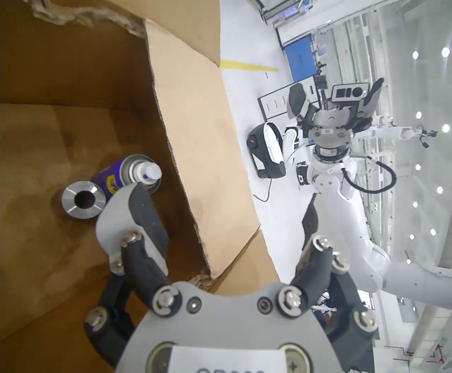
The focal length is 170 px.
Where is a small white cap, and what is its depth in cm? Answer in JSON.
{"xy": [148, 172], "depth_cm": 15.7}
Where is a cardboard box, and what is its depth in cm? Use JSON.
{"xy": [87, 97], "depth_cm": 19.1}
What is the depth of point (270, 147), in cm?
196.9
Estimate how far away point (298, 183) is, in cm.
431.4
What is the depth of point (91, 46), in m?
0.122
